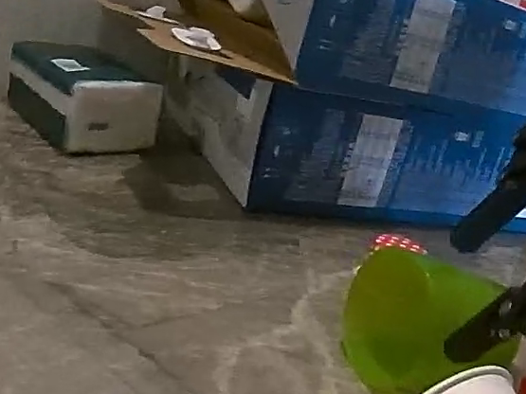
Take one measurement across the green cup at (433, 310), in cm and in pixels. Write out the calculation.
Physical size ≈ 9.2 cm
Edges: (343, 348), (499, 284)
Size in pixels = √((499 - 343)² + (348 - 284)²) = 169 px
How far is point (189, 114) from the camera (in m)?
0.62
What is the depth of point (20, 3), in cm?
61.0
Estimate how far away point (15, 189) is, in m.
0.48
